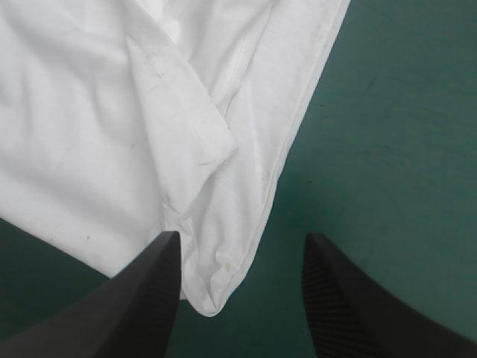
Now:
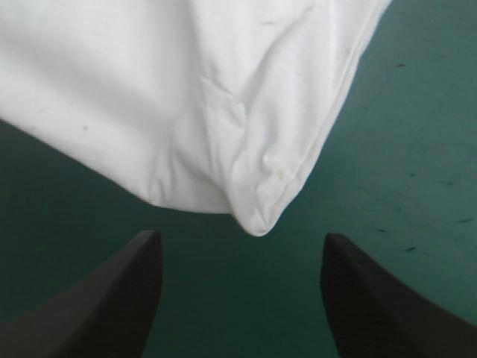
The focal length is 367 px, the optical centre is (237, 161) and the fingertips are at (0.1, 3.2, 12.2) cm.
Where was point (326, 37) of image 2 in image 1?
[253, 166]
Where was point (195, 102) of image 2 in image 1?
[162, 217]
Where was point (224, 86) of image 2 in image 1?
[175, 209]
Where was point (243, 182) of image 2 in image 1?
[194, 275]
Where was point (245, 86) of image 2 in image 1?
[190, 207]
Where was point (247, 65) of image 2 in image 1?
[190, 193]
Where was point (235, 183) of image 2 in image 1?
[187, 277]
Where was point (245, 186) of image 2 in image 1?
[196, 278]
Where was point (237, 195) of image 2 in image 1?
[189, 285]
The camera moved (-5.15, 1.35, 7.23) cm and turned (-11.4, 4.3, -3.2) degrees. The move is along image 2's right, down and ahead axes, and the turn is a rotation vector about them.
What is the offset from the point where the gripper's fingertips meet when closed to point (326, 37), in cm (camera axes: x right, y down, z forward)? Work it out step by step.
Match in image 1: (253, 166)
Lens distortion: small
With the camera's turn undone = (253, 166) rotated by (11.4, -4.3, 3.2) degrees = (227, 92)
Parallax in x = 227 - 326 = -99 px
Pixels from centre = 227 - 237 = -10 px
Depth = (focal length * move right - pixels from centre * move ahead) / parallax = (367 * (-5.15) - (-10) * 7.23) / (-99) = (-1890.05 - (-72.3)) / (-99) = -1817.75 / (-99) = 18.4 cm
Right of the camera = (x - centre x) * depth / focal length = (326 - 237) * 18.4 / 367 = 4.5 cm
Down from the camera = (y - centre y) * depth / focal length = (37 - 161) * 18.4 / 367 = -6.2 cm
Offset = (right, down, depth) - fingertips = (4.5, -6.2, 18.4) - (0.1, 3.2, 12.2) = (4.4, -9.4, 6.2) cm
Between the fingers? no
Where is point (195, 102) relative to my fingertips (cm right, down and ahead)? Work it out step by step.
Match in image 1: (162, 217)
Lens distortion: small
With the camera's turn undone = (162, 217) rotated by (11.4, -4.3, 3.2) degrees = (133, 139)
Parallax in x = 133 - 195 = -62 px
Pixels from centre = 133 - 237 = -104 px
Depth = (focal length * move right - pixels from centre * move ahead) / parallax = (367 * (-5.15) - (-104) * 7.23) / (-62) = (-1890.05 - (-751.92)) / (-62) = -1138.13 / (-62) = 18.4 cm
Right of the camera = (x - centre x) * depth / focal length = (195 - 237) * 18.4 / 367 = -2.1 cm
Down from the camera = (y - centre y) * depth / focal length = (102 - 161) * 18.4 / 367 = -3.0 cm
Offset = (right, down, depth) - fingertips = (-2.1, -3.0, 18.4) - (0.1, 3.2, 12.2) = (-2.2, -6.2, 6.2) cm
Between the fingers? no
